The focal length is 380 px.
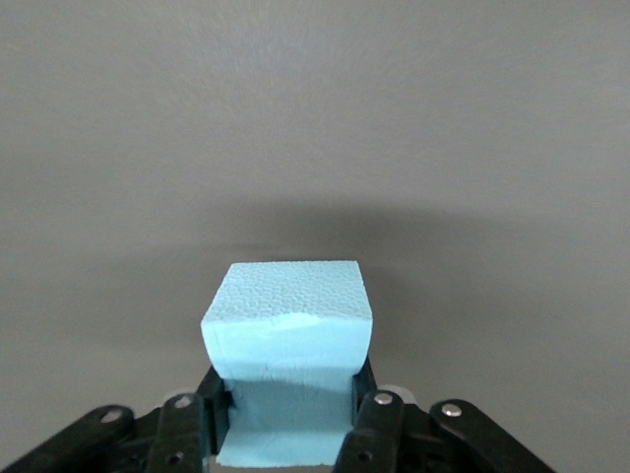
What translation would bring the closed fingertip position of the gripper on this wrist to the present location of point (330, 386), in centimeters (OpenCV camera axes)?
(1.4, -1.4, -3.9)

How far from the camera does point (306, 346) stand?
118 mm

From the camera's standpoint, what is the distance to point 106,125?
205 millimetres

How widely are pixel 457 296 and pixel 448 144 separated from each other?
95 millimetres

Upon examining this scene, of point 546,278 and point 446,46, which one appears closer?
point 446,46

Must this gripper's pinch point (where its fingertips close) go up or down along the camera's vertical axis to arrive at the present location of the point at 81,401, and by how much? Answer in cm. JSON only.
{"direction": "down", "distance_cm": 4.5}

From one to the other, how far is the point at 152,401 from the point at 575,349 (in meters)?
0.29

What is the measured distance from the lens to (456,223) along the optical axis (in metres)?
0.23

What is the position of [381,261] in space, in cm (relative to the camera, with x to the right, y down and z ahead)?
(3.9, 1.3, 23.3)

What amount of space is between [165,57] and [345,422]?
0.19m

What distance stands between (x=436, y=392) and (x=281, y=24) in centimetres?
24.8

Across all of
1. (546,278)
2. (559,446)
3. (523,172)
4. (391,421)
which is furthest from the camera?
(559,446)

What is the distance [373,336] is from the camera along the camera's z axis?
247 mm

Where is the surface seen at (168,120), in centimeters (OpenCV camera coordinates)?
(-8.1, -6.5, 20.5)

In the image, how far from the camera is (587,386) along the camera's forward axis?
0.27 m

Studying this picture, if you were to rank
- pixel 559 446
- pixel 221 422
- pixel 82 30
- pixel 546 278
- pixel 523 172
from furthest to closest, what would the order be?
1. pixel 559 446
2. pixel 546 278
3. pixel 523 172
4. pixel 82 30
5. pixel 221 422

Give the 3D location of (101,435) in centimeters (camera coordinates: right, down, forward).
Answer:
(-5.8, 5.2, 10.1)

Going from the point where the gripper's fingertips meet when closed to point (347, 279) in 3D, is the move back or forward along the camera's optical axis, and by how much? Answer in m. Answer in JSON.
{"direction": "back", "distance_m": 0.019}

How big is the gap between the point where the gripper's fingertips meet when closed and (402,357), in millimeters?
112

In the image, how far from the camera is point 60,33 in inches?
7.53

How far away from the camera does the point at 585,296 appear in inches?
9.66

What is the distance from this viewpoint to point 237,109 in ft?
0.67

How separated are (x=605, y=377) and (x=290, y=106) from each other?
0.28 metres

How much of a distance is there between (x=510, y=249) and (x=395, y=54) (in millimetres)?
134

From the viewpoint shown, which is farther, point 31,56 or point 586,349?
point 586,349

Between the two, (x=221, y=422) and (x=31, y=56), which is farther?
(x=31, y=56)

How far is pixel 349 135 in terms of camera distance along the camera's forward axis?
21.1 centimetres
